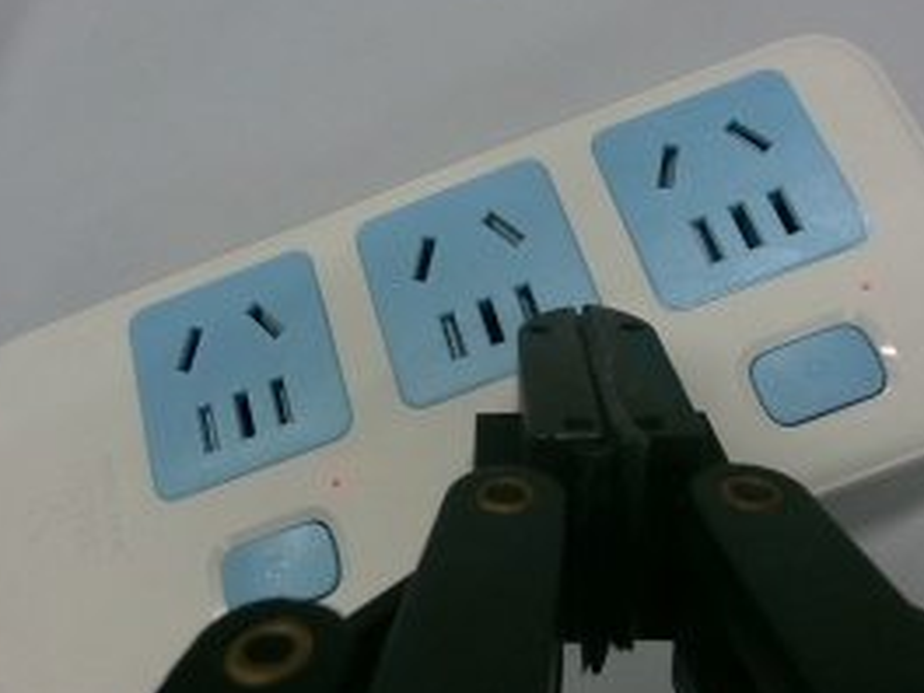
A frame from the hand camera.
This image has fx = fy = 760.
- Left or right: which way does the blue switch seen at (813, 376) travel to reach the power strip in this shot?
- left
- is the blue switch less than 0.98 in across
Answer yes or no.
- yes
